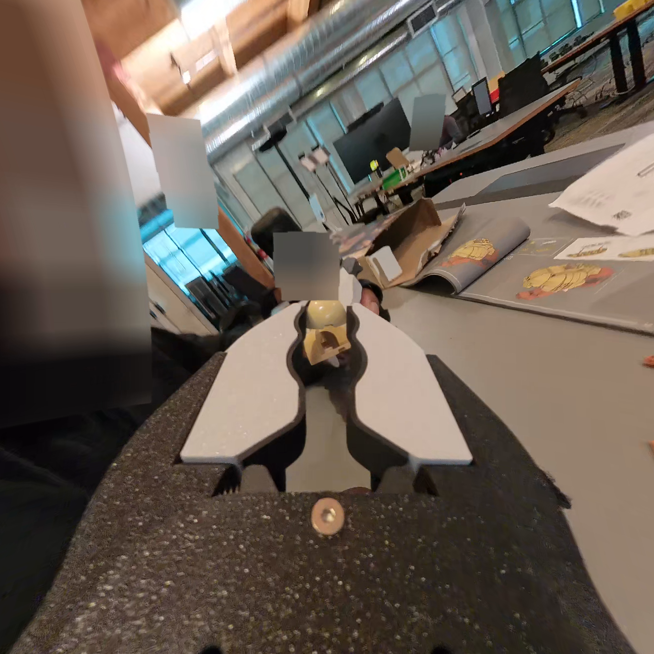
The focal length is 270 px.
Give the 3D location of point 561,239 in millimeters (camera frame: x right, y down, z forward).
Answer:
(273, -101, 319)

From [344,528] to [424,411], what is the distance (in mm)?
37

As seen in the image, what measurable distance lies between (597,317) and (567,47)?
18.390ft

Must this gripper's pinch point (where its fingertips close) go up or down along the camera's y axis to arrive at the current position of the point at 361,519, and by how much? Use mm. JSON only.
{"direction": "down", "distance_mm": 44}

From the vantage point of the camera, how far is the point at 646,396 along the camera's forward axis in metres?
0.162

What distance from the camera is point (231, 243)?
3.009m

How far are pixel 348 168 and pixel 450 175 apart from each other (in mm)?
2610

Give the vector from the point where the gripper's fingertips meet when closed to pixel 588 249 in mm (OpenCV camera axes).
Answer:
(271, -70, 140)

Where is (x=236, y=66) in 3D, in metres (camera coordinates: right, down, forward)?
(-1.314, -3.802, 4.001)

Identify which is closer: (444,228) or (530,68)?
(444,228)

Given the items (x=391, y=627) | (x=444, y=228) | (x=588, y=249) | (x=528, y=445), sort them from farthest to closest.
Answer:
(x=444, y=228), (x=588, y=249), (x=528, y=445), (x=391, y=627)

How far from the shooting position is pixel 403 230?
678 mm

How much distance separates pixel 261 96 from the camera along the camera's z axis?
426.4cm

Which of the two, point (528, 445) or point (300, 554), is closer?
point (300, 554)

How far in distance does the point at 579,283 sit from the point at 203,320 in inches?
178.89

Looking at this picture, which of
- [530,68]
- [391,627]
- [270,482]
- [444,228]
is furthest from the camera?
[530,68]

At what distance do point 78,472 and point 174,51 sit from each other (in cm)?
478.3

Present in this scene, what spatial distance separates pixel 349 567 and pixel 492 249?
15.43 inches

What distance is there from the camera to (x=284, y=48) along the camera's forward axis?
385.3 cm

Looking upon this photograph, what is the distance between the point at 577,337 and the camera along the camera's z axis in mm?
216

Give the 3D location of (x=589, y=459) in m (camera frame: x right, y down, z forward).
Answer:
(0.147, 0.074, 0.154)

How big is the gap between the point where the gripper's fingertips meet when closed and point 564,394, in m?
0.178

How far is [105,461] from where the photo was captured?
0.229 metres

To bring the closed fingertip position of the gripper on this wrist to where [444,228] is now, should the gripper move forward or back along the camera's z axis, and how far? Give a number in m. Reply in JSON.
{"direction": "forward", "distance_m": 0.442}

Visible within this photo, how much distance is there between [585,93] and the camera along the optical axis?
153.01 inches

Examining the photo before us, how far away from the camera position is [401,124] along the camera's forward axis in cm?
471.7

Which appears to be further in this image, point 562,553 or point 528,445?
point 528,445
